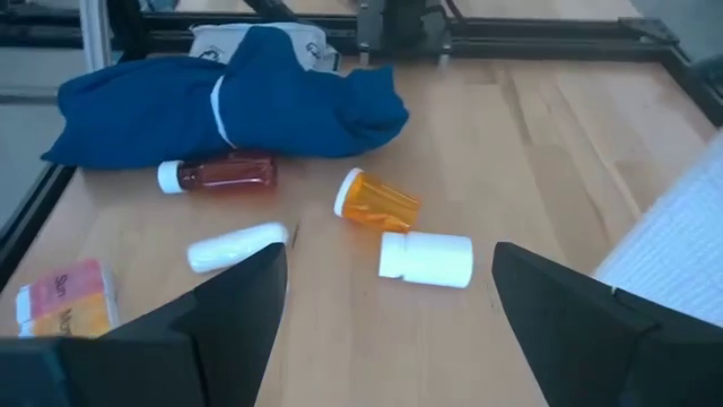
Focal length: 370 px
Prompt: Suppose the red tube gets towed away from the white pill bottle @ 426,259. Which side of the red tube is at the back, left or right?
Response: Right

Prompt: If a cloth is pulled across the picture starting from the left edge, which gets covered first: the red tube or the white pill bottle @ 426,259?
Response: The red tube

Prompt: If this image were projected onto a thin translucent screen, which side of the orange pill bottle @ 379,202 would the white gauze roll seem to be on, left or right, to someone standing behind the screen?
Response: Right

Prompt: Sliding the orange pill bottle @ 379,202 straight sideways in the image until it meets the white gauze roll, which direction would it travel: left or right?
Response: Left

